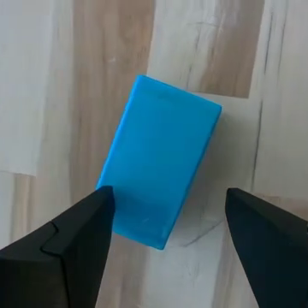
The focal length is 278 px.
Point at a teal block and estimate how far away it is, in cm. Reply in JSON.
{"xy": [159, 162], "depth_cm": 10.1}
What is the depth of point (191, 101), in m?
0.10
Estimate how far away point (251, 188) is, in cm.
11.7
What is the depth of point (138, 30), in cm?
11.4
